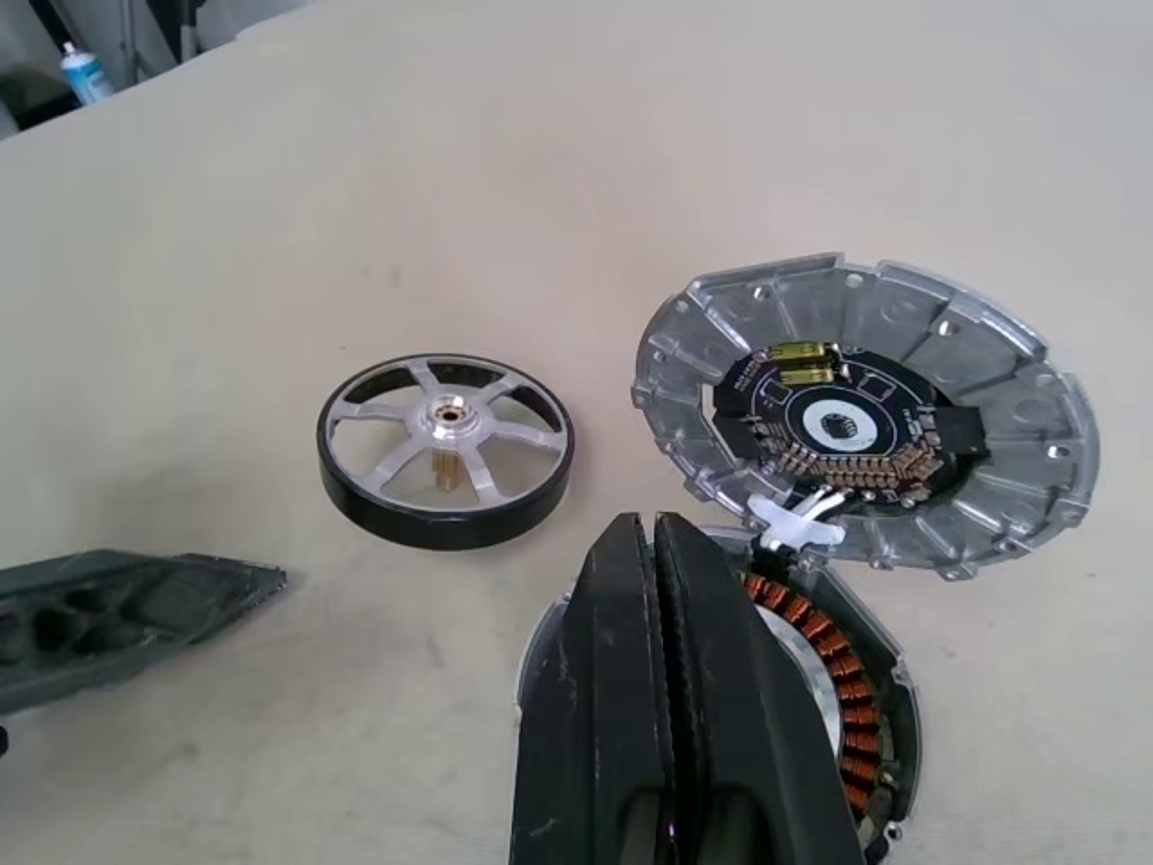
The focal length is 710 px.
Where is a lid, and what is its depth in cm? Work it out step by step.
Pixel: (798, 379)
Edge pixels: (636, 368), (1098, 455)
Span in pixels = sqrt((1098 - 636)^2 + (455 - 368)^2) = 470 px
Real span: about 9.0 cm
Distance = focal length * real span / span in pixels = 710 * 9.0 / 470 = 13.6 cm
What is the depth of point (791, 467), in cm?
16.7
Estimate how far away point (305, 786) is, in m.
0.180
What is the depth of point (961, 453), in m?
0.140
